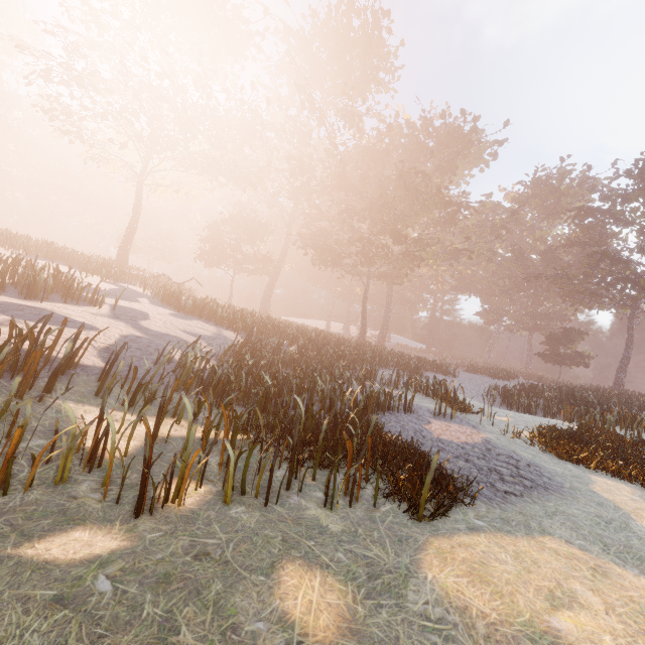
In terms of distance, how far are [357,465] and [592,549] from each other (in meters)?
3.65

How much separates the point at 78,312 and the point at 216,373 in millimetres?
6241

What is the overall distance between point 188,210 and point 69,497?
61935 mm

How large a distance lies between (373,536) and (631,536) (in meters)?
4.59

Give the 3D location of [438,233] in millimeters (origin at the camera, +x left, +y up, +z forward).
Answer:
(-17201, 13180, 47656)

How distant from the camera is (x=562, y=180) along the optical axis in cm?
5184

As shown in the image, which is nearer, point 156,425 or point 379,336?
point 156,425

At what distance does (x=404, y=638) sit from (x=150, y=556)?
2609 millimetres

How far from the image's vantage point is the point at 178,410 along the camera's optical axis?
738cm

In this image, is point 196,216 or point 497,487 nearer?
point 497,487

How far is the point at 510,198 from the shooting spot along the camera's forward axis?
5353 cm

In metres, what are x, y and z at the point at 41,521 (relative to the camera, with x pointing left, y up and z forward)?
(3.05, -2.16, 3.50)

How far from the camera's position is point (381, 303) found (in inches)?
2766

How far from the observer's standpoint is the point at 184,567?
3312 mm

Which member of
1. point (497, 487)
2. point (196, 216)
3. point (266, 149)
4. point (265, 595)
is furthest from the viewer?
point (196, 216)

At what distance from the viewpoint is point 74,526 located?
11.6ft

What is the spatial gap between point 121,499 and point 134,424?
121 cm

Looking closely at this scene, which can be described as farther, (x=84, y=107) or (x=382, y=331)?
(x=382, y=331)

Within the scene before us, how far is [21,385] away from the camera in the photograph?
5.67 metres

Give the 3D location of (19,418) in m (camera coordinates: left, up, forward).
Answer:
(4.65, -1.48, 4.96)

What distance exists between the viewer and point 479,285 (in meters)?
63.0

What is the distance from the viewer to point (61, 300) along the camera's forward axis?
41.0 feet

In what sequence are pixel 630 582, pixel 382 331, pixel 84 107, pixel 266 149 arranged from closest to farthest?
pixel 630 582
pixel 84 107
pixel 266 149
pixel 382 331
